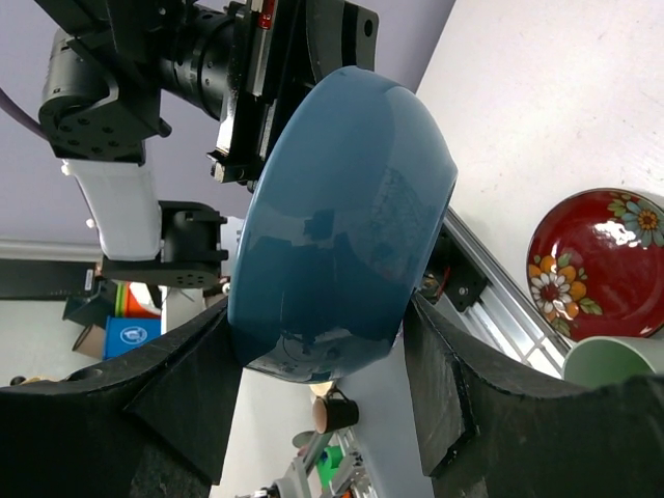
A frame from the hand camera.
[request] In which direction, right or left, would the plate at (596, 254) travel across the frame if it were brought toward the middle?
Options: left | right
[reply] left
[request] In a 1x2 grid whose cells are indexed by increasing x, which cell contains the plate at (596, 254), column 1 or column 0?
Options: column 1 | column 0
[reply] column 1
